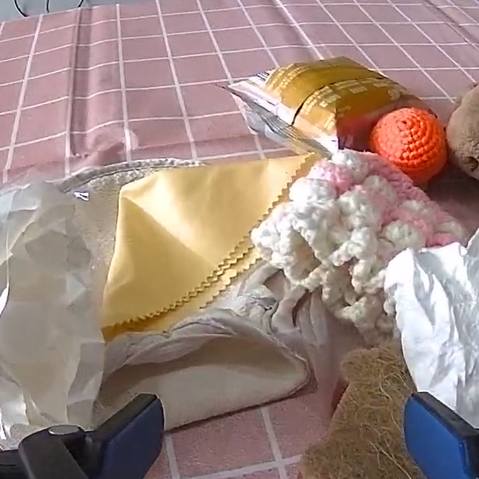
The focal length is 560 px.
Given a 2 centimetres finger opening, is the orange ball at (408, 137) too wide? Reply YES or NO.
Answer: YES
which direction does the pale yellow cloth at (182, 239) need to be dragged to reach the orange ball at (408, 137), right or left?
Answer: Right
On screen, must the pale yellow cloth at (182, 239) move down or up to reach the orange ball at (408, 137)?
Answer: Up
